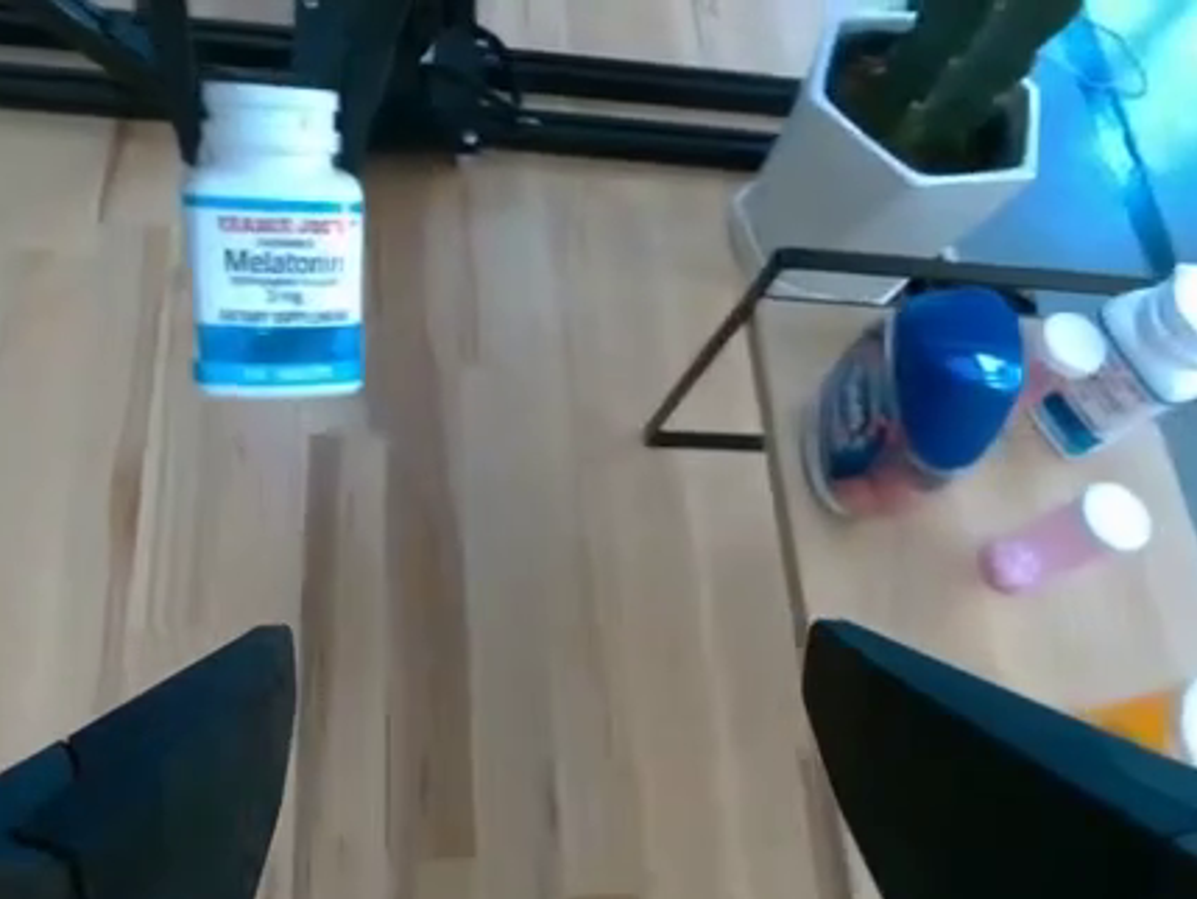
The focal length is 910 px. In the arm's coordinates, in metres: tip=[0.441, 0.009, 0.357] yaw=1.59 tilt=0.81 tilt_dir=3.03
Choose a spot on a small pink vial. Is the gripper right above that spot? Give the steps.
Small pink vial: at (1056, 540)
Spot straight below the gripper: (396, 860)
Error right in the picture ≈ 0.239 m
Error up in the picture ≈ 0.106 m
Picture right, in the arm's axes = (cos(yaw), sin(yaw)) = (cos(1.59), sin(1.59)) = (-0.019, 1.000)
Picture up, in the arm's axes = (-sin(yaw), cos(yaw)) = (-1.000, -0.019)
Move = error right * picture right + error up * picture up = 0.239 * (-0.019, 1.000) + 0.106 * (-1.000, -0.019) = (-0.111, 0.237) m
Goal = tip + move = (0.441, 0.009) + (-0.111, 0.237) = (0.330, 0.246) m
Distance to move = sqrt((-0.111)^2 + 0.237^2) = 0.262 m
Lined up (within 0.02 m)? 0.262 >= 0.02, so no
